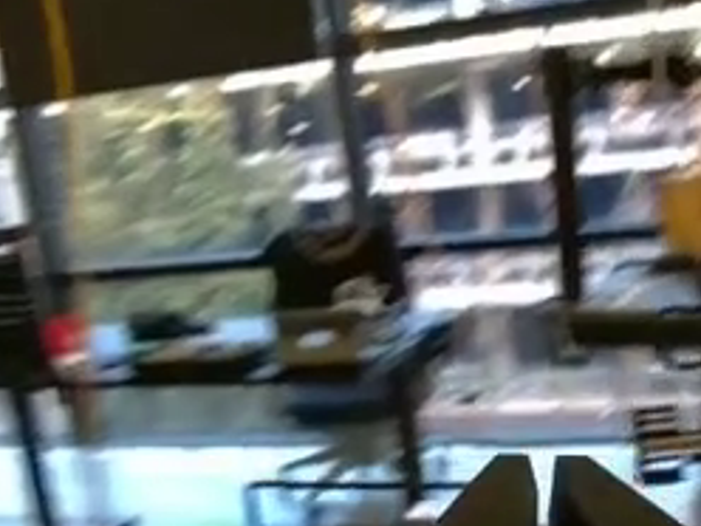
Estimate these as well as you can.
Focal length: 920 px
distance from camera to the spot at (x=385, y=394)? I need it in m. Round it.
2.9 meters.
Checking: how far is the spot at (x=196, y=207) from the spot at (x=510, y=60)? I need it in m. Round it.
1.3 meters.
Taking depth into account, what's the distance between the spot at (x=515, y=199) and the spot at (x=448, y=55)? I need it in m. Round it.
0.5 meters.
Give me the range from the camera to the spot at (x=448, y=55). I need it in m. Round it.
3.1 meters.
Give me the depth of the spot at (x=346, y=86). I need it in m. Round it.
3.3 meters.
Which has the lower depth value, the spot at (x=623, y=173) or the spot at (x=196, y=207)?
The spot at (x=623, y=173).
